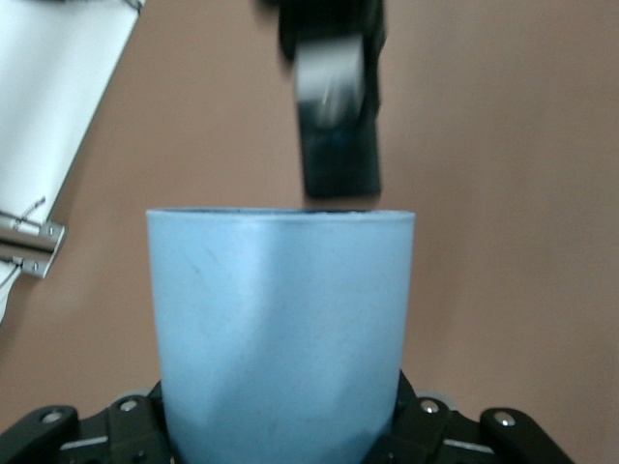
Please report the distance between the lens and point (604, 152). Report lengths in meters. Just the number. 0.546
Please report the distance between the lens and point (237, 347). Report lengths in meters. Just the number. 0.109
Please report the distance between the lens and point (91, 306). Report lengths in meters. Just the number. 0.550
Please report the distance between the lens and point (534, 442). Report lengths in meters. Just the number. 0.094
